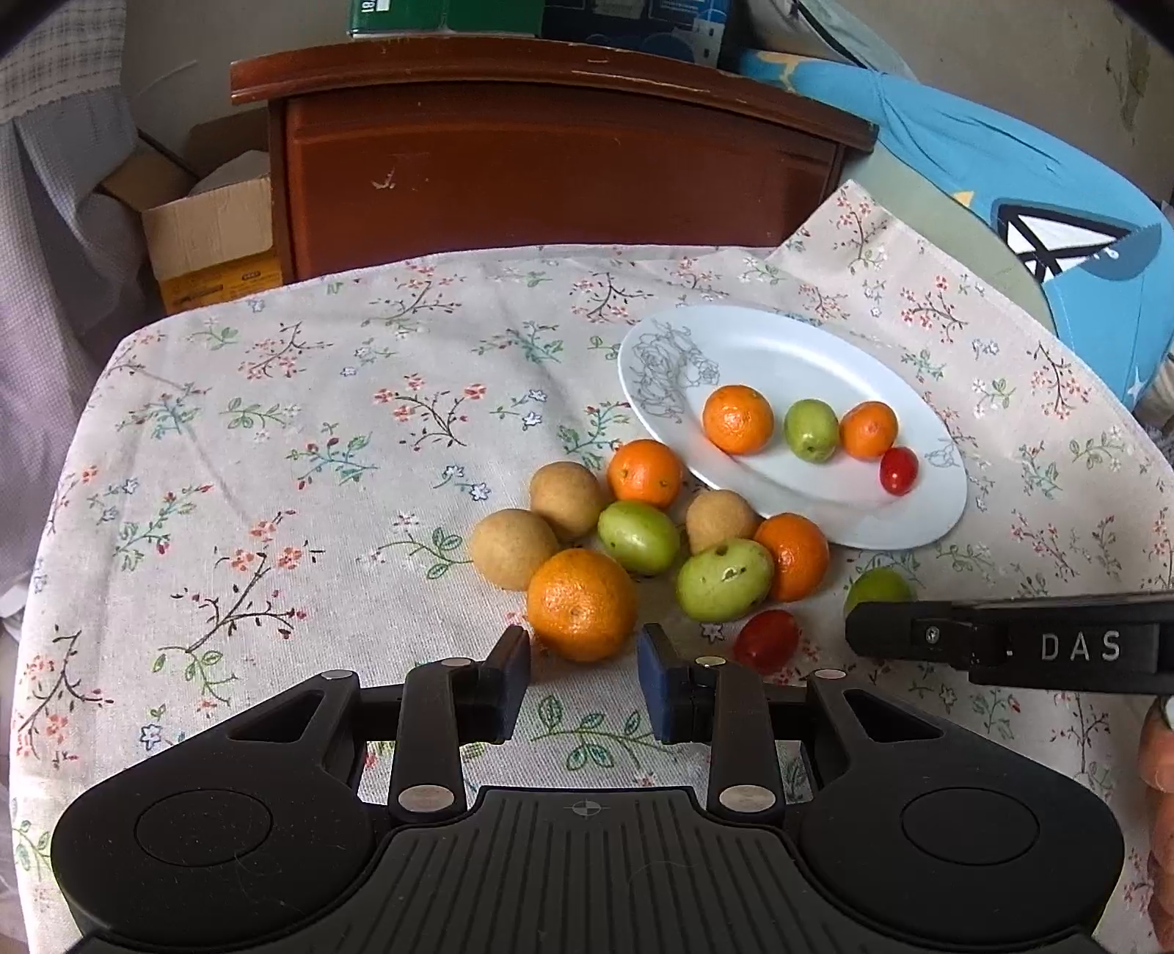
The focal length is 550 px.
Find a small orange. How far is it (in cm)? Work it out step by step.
Pixel: (580, 597)
Endpoints: (535, 571), (628, 636)
Size in pixels = √((628 − 535)² + (636 − 571)²) = 113 px
True size ≈ 3.4 cm
Distance = focal length × true size ÷ size in pixels = 550 × 3.4 ÷ 113 = 16.5 cm
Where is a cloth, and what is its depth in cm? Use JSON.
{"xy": [283, 468], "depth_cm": 21.1}
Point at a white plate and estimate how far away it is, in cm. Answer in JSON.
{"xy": [682, 352], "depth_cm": 29.9}
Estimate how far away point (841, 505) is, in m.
0.234
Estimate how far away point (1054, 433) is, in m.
0.276
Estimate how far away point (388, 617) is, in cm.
17.4
